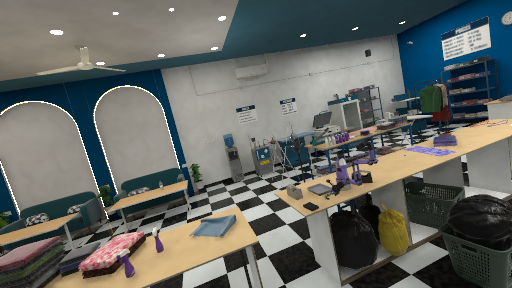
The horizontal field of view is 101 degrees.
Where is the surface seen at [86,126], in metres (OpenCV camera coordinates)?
(-4.120, -0.425, 5.153)

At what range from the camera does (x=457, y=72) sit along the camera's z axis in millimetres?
6450

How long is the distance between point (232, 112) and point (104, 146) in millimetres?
3412

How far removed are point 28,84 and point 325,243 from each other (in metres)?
6.58

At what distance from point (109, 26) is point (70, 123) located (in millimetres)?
3266

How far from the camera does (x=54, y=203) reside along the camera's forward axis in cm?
489.5

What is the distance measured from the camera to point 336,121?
6932 mm

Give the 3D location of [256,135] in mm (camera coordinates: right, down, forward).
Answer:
(15, -261, 6500)

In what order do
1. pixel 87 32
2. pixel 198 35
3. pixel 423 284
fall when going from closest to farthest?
pixel 423 284 → pixel 87 32 → pixel 198 35

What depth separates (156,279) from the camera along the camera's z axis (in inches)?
52.30

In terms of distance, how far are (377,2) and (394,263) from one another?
16.819 ft

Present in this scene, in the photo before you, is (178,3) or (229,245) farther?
(178,3)

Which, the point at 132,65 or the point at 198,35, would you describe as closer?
the point at 198,35

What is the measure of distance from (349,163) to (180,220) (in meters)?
3.59

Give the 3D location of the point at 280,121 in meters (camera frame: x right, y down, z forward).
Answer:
(0.775, -0.712, 6.705)

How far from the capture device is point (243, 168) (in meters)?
6.43

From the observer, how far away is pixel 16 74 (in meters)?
4.02

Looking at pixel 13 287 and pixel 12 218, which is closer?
pixel 13 287

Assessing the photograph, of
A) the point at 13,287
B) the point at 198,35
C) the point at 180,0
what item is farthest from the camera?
the point at 198,35

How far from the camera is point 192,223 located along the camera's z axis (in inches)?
80.00

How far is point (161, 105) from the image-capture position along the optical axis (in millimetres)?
5617

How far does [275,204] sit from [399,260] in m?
2.16

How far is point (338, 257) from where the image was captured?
1.95 m
